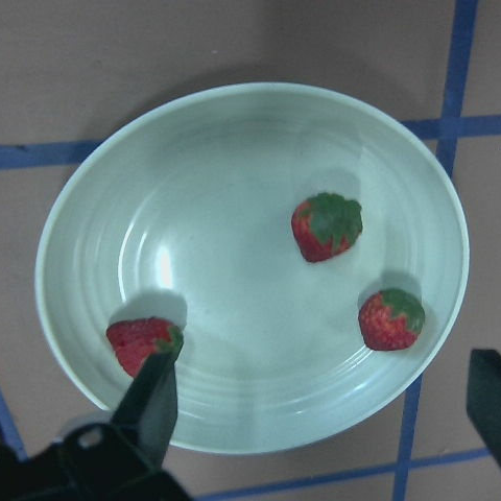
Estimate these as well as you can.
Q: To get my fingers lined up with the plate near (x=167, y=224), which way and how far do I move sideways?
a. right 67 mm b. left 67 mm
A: b
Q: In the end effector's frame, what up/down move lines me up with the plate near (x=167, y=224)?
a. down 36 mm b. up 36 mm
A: b
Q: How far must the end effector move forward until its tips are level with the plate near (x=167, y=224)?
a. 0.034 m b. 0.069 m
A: b
